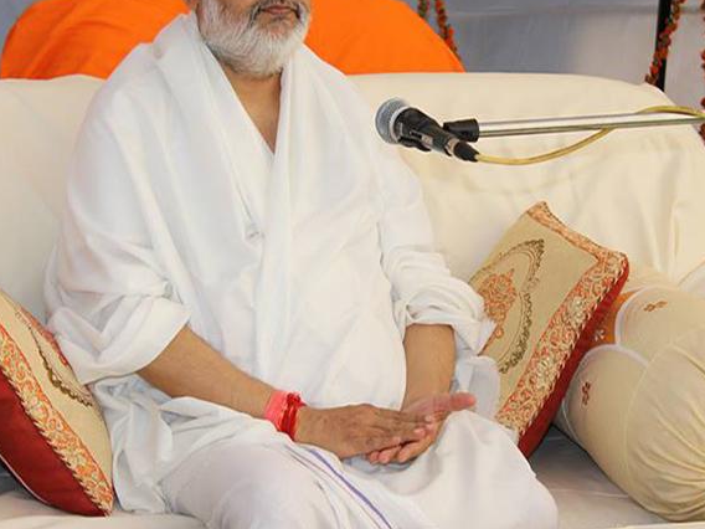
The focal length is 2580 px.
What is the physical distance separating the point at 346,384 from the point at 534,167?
1.10 meters

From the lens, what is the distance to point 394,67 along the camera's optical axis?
627cm

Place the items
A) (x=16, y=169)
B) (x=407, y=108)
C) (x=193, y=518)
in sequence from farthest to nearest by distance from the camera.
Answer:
(x=16, y=169) > (x=193, y=518) > (x=407, y=108)

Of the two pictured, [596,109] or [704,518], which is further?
[596,109]

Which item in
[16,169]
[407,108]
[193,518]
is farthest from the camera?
[16,169]

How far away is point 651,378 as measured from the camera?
418 cm

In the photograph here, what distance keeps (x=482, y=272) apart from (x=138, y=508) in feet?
3.61

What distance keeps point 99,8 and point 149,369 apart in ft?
7.50

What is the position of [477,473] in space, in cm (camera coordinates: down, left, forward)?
(33, -19, 403)

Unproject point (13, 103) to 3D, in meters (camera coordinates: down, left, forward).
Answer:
(-0.31, 0.66, 5.00)

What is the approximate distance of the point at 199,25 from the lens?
4.74 metres

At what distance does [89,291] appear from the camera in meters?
4.33

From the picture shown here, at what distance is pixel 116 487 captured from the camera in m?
4.15

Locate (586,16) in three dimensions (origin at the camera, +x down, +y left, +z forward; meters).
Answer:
(-0.90, -0.85, 9.42)

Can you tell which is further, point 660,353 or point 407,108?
point 660,353

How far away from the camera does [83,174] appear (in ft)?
14.5

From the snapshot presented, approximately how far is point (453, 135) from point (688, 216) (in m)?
2.62

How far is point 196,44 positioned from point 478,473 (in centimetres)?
108

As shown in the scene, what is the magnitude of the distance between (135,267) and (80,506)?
49 centimetres

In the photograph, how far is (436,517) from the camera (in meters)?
3.91

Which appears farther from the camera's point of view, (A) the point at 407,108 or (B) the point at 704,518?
(B) the point at 704,518

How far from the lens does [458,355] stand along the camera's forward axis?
468cm

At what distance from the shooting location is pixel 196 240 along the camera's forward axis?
173 inches
